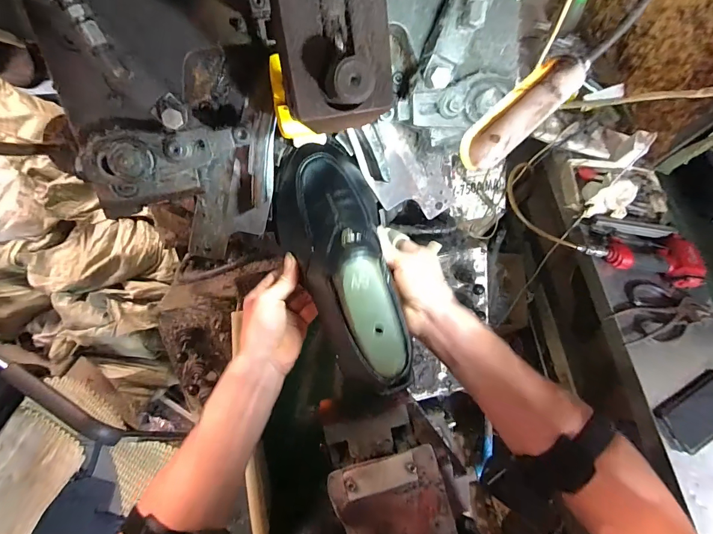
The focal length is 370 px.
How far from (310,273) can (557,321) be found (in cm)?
135.5

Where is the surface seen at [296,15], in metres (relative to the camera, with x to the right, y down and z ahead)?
(-0.025, -0.105, 0.150)

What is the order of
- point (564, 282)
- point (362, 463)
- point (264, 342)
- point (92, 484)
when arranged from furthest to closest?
point (564, 282), point (92, 484), point (362, 463), point (264, 342)

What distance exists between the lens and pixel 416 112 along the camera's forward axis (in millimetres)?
381

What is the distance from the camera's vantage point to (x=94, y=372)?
165.6 centimetres

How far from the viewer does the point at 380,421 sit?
18.36 inches

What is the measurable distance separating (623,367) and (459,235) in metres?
0.43

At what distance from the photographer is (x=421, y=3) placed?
365mm

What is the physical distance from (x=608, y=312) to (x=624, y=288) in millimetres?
72

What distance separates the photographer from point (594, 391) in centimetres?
134.7

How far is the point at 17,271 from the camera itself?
1.80 meters

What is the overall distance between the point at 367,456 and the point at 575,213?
0.75m

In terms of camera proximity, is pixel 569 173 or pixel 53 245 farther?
pixel 53 245

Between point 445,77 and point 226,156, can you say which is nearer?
point 445,77

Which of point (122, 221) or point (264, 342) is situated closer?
point (264, 342)

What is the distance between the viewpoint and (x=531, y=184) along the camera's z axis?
164.1 centimetres

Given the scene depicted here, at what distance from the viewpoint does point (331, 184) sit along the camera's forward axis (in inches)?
16.47

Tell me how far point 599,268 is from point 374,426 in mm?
670

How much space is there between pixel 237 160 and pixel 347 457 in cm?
37.7

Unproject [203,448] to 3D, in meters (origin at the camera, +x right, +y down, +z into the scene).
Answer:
(-0.155, 0.182, 0.375)

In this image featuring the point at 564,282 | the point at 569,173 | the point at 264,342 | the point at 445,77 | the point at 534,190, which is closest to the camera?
the point at 445,77

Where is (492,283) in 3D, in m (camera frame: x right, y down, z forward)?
(0.484, 0.055, 1.352)

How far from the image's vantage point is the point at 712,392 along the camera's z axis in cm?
76.0
